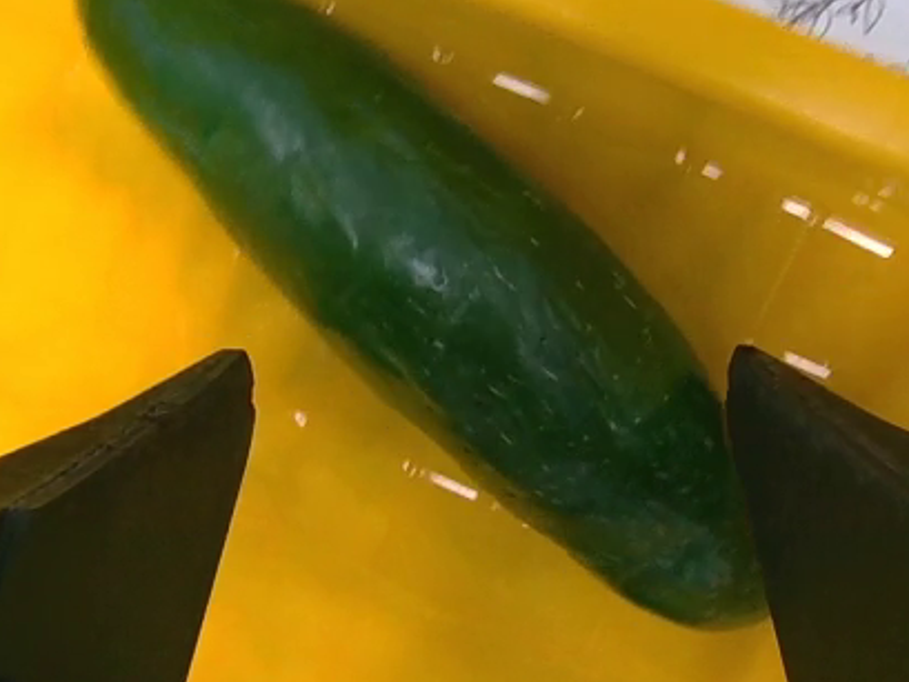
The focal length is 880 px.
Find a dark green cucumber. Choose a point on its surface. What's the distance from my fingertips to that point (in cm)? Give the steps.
Where the fingertips would meet: pixel (488, 371), depth ≈ 14.9 cm
Dark green cucumber: pixel (487, 309), depth ≈ 13.3 cm
Ahead = object depth − fingertip depth = 13.3 − 14.9 = -1.6 cm
Right of the fingertips ≈ 0.0 cm
Down from the fingertips ≈ -1.1 cm
Total distance = √(ahead² + right² + down²) = √((-1.6)² + 0.0² + (-1.1)²) = 1.9 cm
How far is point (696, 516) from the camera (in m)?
0.140
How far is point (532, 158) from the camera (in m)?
0.171
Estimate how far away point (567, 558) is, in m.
0.186
